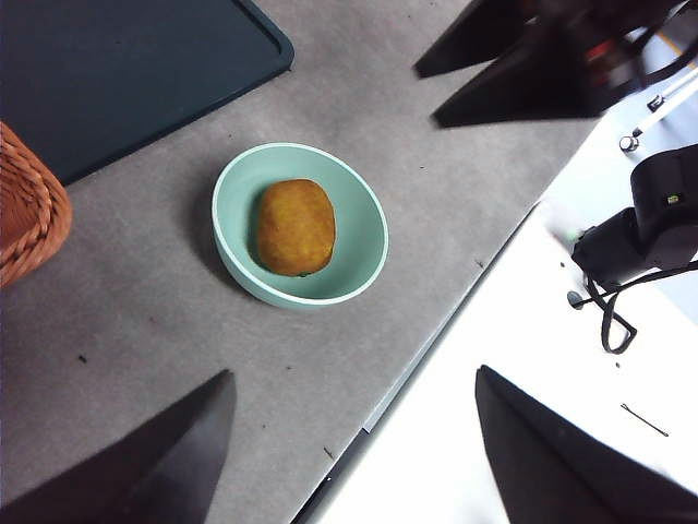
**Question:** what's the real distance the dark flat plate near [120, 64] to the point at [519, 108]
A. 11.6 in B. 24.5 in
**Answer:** A

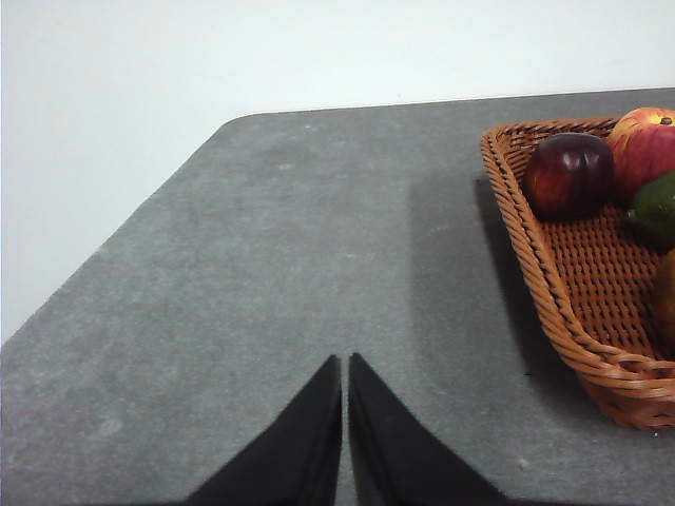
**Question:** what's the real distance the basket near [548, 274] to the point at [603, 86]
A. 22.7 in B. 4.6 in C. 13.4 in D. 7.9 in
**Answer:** A

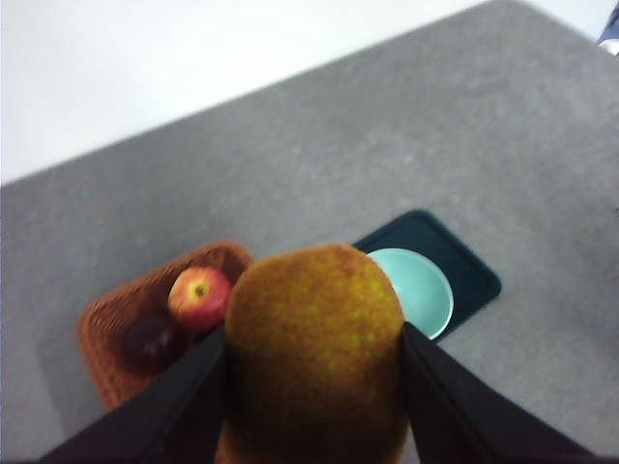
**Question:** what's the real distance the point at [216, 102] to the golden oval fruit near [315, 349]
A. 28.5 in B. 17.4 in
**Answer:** A

